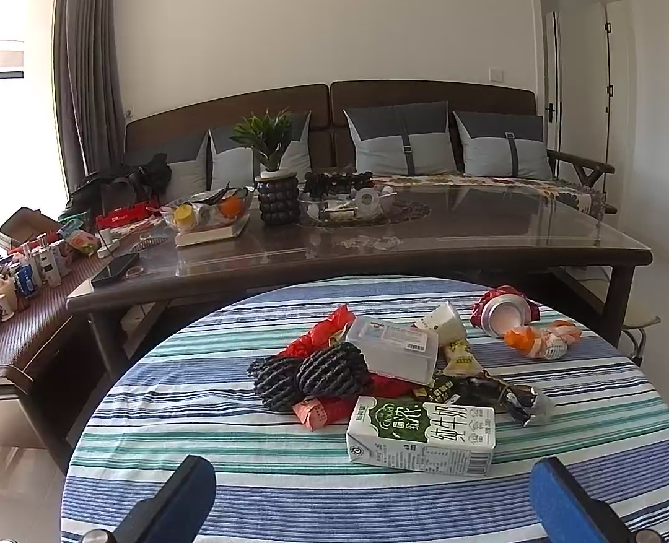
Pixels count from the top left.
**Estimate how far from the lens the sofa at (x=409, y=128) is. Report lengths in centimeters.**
200.7 cm.

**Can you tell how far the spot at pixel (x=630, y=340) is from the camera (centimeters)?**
104.1 cm.

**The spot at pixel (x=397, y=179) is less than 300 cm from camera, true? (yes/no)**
Yes.

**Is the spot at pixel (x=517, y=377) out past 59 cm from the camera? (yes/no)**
No.

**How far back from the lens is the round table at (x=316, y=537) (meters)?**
0.222 m.

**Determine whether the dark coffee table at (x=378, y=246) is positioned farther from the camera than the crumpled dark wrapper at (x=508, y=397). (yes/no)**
Yes.

